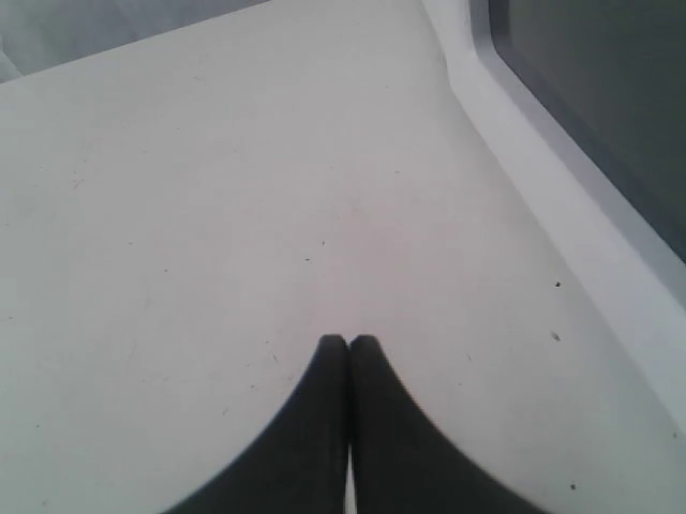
Between point (89,338) and the open door at (600,106), how far is it? Report lengths in mm. Tell me briefly.
Answer: The direct distance between the open door at (600,106) and point (89,338) works out to 314mm.
i need the depth for the open door at (600,106)
Report lengths in mm. Tell me briefly.
Answer: The camera is separated from the open door at (600,106) by 237mm.
Tell me the distance from the viewpoint to point (89,338). Report lengths in mm. Tell me briefly.
Answer: The distance between the lens and point (89,338) is 333mm.
